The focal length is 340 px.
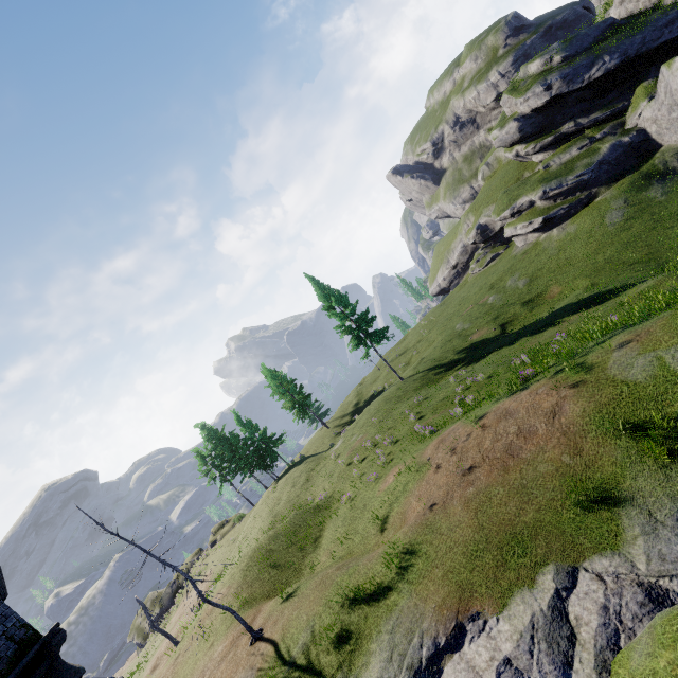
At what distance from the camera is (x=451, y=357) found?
33344 mm

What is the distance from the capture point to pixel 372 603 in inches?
422

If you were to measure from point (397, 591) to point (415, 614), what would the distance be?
1125mm

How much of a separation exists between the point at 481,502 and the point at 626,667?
5.12 meters

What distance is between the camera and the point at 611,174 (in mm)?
34625

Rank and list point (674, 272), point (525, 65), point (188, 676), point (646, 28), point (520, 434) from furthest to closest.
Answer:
point (525, 65), point (646, 28), point (674, 272), point (188, 676), point (520, 434)

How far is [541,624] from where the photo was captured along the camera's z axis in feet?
24.2

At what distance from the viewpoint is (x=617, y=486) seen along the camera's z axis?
8680 mm

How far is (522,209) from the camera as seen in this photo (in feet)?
133

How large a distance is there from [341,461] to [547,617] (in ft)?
66.2

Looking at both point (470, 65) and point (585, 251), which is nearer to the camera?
point (585, 251)

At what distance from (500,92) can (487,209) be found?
23312mm

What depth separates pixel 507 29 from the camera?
2202 inches

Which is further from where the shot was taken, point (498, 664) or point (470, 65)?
point (470, 65)

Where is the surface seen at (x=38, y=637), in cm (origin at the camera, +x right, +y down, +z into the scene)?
(-612, 607, 690)

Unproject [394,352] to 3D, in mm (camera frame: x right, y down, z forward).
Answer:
(9085, 2163, 55375)

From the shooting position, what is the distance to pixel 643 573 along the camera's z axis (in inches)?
278

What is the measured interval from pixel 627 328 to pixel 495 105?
210 ft

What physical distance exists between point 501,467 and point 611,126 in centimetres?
4237

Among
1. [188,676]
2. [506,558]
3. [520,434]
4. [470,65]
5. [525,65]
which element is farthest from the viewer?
[470,65]

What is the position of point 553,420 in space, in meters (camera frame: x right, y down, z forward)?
(7.06, 2.67, 11.16)

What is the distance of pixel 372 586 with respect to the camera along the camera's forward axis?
11320 mm

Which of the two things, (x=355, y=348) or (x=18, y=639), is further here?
(x=355, y=348)
